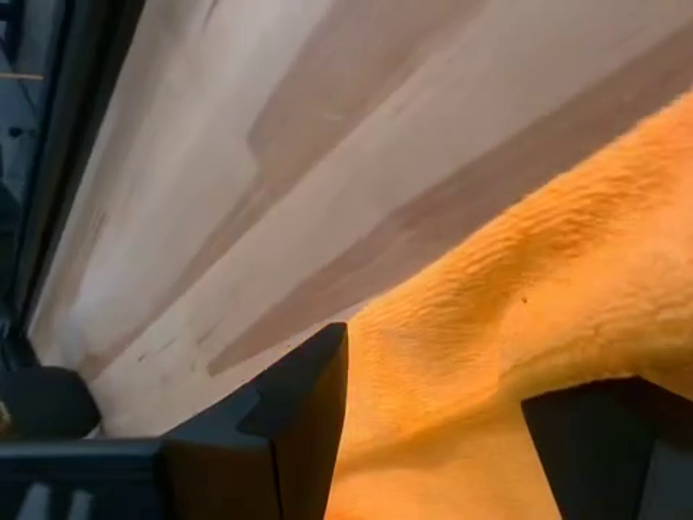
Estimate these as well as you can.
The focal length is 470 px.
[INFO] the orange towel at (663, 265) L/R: right
